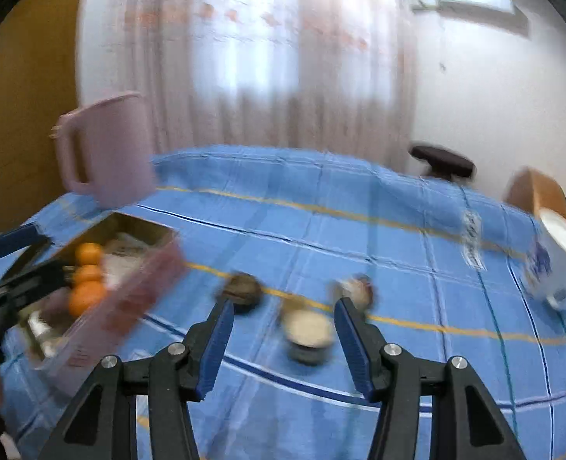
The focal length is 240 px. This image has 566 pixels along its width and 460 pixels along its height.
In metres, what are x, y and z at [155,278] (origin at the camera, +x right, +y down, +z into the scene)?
(-0.118, 0.044, 0.195)

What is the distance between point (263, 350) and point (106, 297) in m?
0.13

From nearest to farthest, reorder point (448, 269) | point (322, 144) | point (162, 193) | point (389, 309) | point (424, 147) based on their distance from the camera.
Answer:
point (389, 309) < point (448, 269) < point (162, 193) < point (322, 144) < point (424, 147)

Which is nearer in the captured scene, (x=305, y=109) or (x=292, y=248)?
(x=292, y=248)

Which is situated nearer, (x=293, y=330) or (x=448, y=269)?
(x=293, y=330)

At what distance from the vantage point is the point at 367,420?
0.11 meters

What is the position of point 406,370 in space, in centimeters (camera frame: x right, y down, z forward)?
(4.0, 4.4, 5.9)

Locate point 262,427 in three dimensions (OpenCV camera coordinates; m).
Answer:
(-0.013, 0.126, 0.113)

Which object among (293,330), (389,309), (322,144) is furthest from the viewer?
(322,144)

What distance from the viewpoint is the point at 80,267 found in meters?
0.22

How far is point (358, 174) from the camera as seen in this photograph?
334mm

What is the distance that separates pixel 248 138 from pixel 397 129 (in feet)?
4.87

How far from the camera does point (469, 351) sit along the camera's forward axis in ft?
0.46

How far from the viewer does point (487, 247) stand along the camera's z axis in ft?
0.82

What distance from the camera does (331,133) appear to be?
1448mm

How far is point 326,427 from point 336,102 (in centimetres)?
161.2

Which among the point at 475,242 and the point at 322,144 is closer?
the point at 475,242

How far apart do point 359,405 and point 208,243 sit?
23.7cm

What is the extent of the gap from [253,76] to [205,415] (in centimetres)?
130.3

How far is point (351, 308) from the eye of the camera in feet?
0.33

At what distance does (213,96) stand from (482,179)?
2.34 metres

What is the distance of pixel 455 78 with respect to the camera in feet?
4.75

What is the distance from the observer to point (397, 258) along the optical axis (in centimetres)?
25.2
